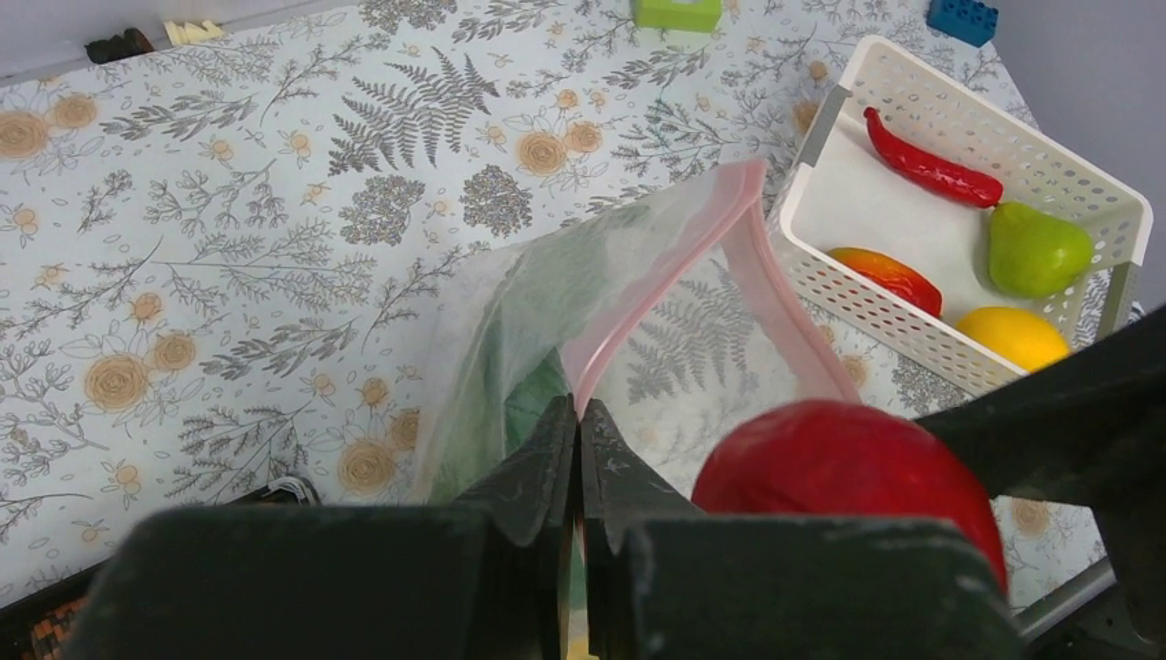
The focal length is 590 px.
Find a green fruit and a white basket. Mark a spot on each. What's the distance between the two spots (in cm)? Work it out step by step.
Green fruit: pixel (1038, 248), depth ≈ 50.2 cm
White basket: pixel (847, 205), depth ≈ 54.1 cm
Offset in the image plane ≈ 15.5 cm
Depth offset = 54.1 − 50.2 = 3.9 cm
Straight-line distance = √(offset in the image plane² + depth offset²) = √(15.5² + 3.9²) = 16.0 cm
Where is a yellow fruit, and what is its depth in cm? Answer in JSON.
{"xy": [1014, 333], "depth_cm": 47.6}
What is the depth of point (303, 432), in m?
0.427
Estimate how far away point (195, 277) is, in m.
0.434
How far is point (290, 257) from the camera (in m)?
0.449
